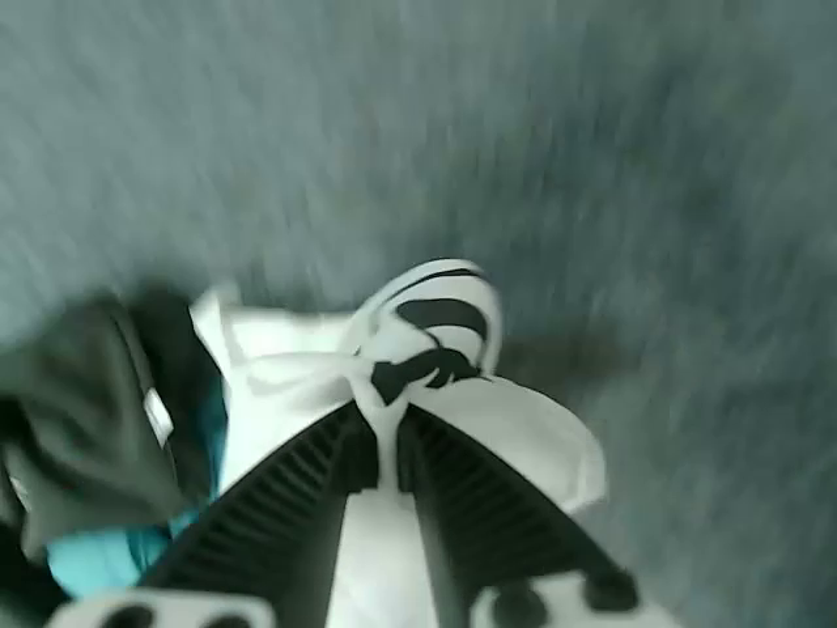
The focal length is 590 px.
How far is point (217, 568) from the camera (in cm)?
8.3
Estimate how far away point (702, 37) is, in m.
0.247
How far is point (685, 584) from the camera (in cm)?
25.0
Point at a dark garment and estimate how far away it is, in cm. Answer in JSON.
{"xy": [85, 465], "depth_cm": 25.1}
